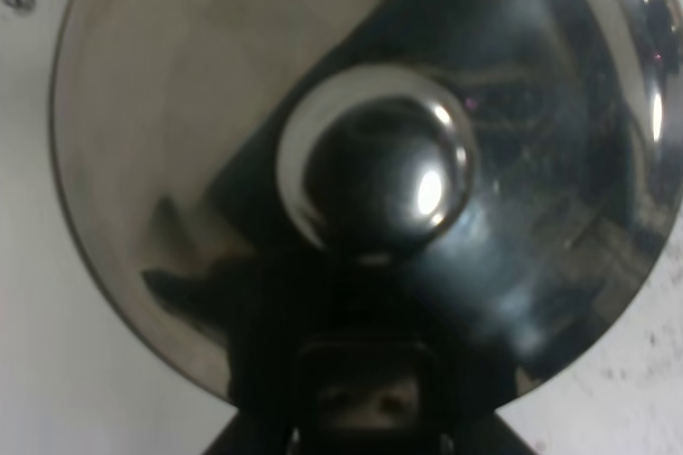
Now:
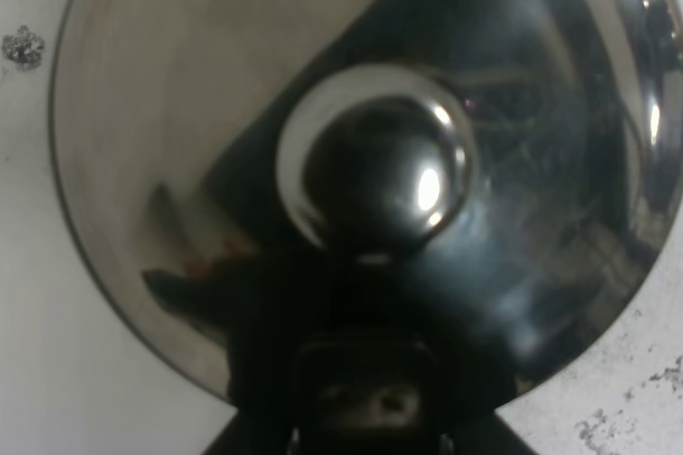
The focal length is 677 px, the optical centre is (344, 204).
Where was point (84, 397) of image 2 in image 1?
[85, 313]
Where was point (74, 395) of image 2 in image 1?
[76, 311]
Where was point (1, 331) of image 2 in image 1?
[7, 255]
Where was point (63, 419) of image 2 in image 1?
[66, 333]
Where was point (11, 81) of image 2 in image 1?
[9, 25]
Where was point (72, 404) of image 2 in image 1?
[74, 319]
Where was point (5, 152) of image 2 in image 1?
[5, 91]
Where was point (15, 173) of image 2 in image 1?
[15, 110]
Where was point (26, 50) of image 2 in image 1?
out of view
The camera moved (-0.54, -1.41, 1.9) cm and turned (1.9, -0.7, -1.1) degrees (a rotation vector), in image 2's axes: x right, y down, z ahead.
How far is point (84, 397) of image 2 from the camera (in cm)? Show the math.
Same point in image 1: (85, 313)
Lens distortion: small
Without the rotation = (85, 313) rotated by (-1.9, 0.7, 1.1) degrees = (91, 331)
Disparity in y = 331 − 397 = -66 px
Pixels from centre = 331 − 204 = 127 px
Depth = (focal length × move down − pixels from centre × move ahead) ÷ disparity = (677 × (-1.41) − 127 × 1.9) ÷ (-66) = (-954.57 − 241.3) ÷ (-66) = -1195.87 ÷ (-66) = 18.1 cm
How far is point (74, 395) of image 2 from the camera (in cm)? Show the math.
Same point in image 1: (76, 311)
Lens distortion: small
Without the rotation = (76, 311) rotated by (-1.9, 0.7, 1.1) degrees = (82, 328)
Disparity in y = 328 − 395 = -67 px
Pixels from centre = 328 − 204 = 124 px
Depth = (focal length × move down − pixels from centre × move ahead) ÷ disparity = (677 × (-1.41) − 124 × 1.9) ÷ (-67) = (-954.57 − 235.6) ÷ (-67) = -1190.17 ÷ (-67) = 17.8 cm
